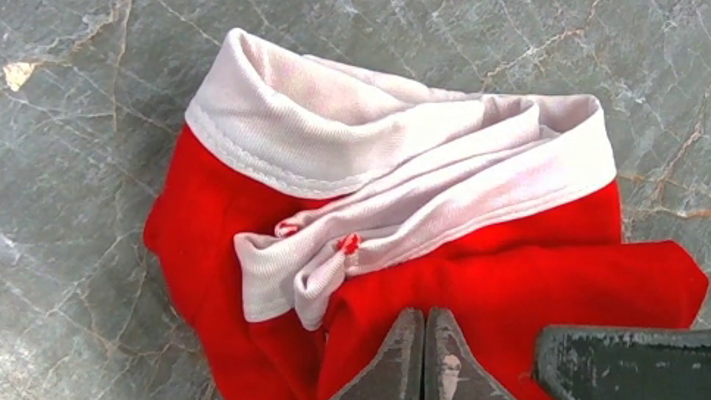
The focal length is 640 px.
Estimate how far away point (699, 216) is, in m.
0.218
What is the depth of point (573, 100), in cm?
16.9
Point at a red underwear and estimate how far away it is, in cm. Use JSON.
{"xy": [243, 228], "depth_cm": 13.3}
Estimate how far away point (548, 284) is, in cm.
15.7
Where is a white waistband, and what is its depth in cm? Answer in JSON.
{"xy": [388, 155], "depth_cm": 13.9}
